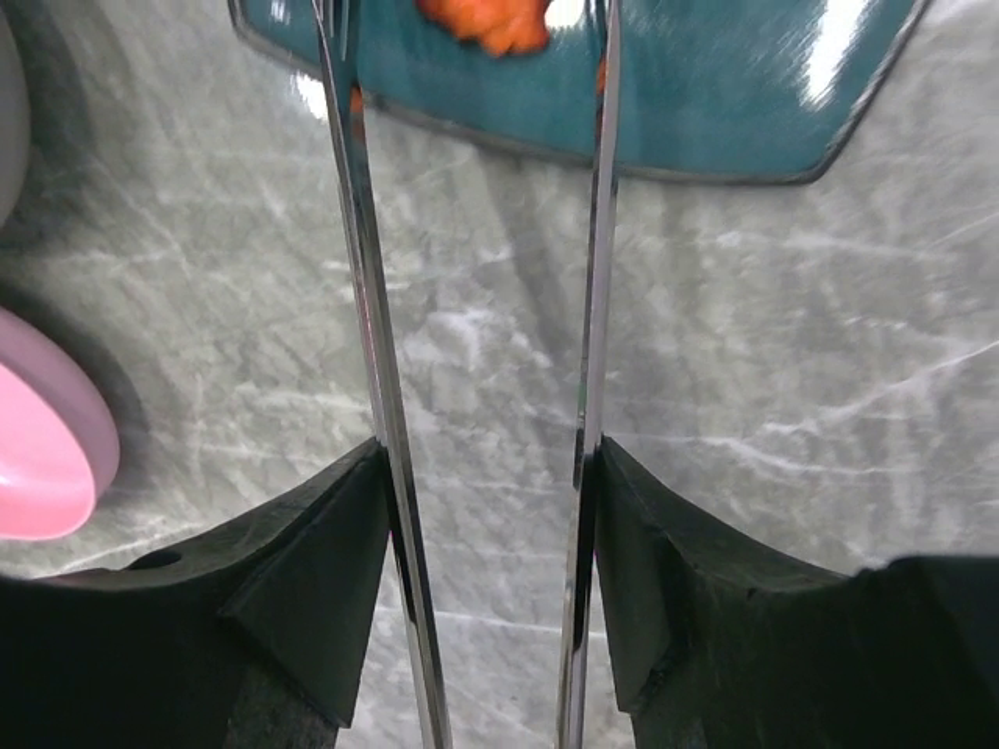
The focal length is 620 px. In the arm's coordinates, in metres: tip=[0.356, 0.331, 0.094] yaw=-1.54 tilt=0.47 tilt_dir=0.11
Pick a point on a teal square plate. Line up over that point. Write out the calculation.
Teal square plate: at (743, 89)
Going straight down, the gripper lands at: (508, 337)
Gap right in the image ≈ 0.066 m
Gap up in the image ≈ 0.081 m
Image right, in the arm's axes = (cos(yaw), sin(yaw)) = (cos(-1.54), sin(-1.54)) = (0.031, -1.000)
Image up, in the arm's axes = (-sin(yaw), cos(yaw)) = (1.000, 0.031)
Move = gap right × image right + gap up × image up = 0.066 × (0.031, -1.000) + 0.081 × (1.000, 0.031) = (0.083, -0.063) m
Goal = tip + move = (0.356, 0.331) + (0.083, -0.063) = (0.439, 0.268) m
Length of the move = √(0.083² + (-0.063)²) = 0.104 m
Lined up already (within 0.02 m)? 0.104 ≥ 0.02, so no
